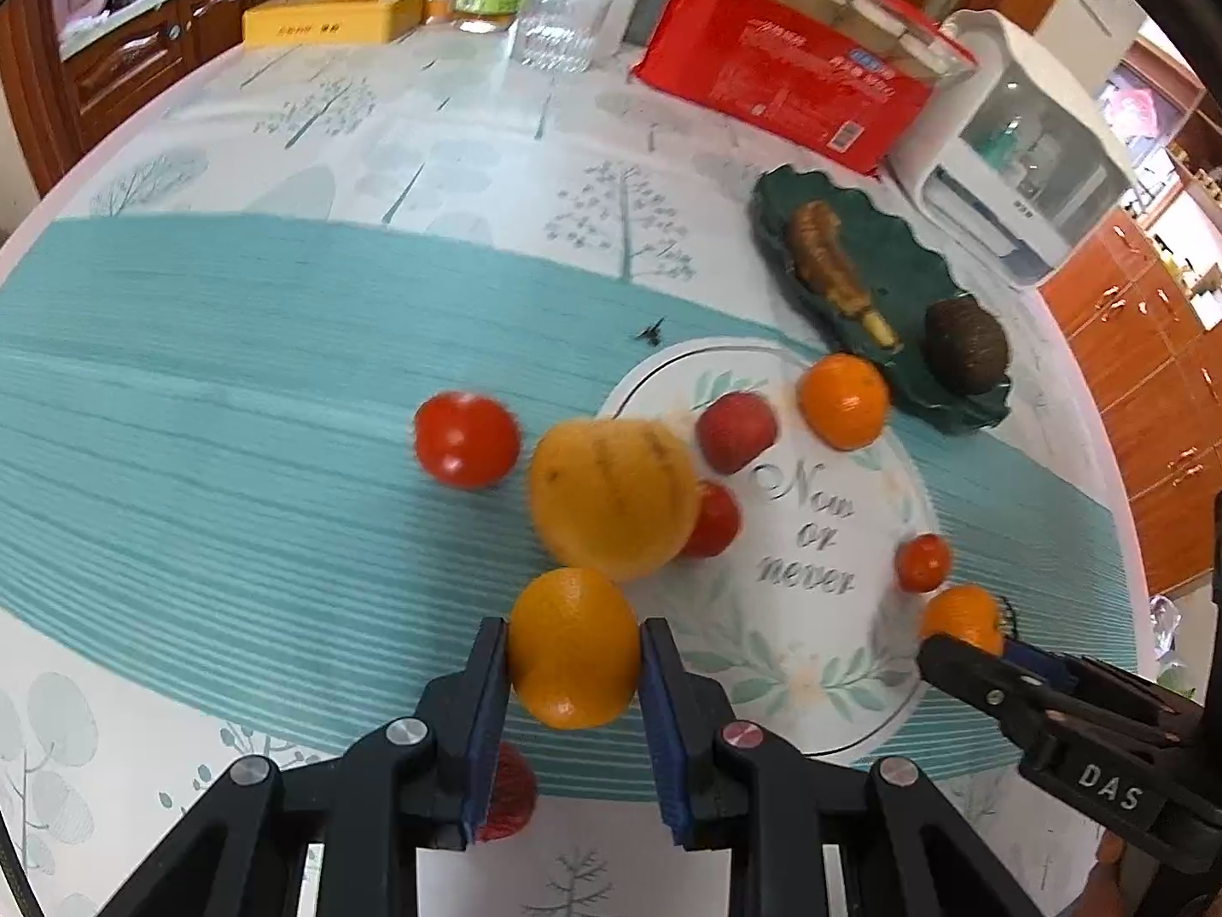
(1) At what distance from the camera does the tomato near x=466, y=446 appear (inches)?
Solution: 6.4in
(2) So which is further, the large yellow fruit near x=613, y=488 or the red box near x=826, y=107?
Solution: the red box
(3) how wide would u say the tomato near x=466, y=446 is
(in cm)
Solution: 3.4cm
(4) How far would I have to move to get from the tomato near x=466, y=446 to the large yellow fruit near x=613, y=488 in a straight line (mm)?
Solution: 52mm
